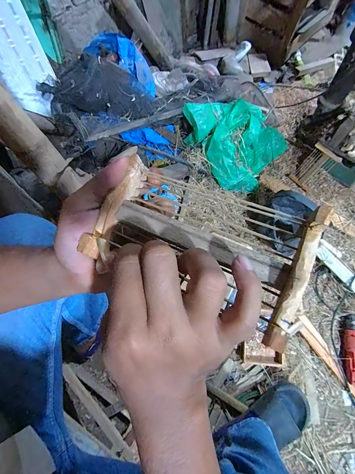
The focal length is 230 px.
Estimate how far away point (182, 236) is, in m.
0.16
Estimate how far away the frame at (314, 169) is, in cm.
86.6
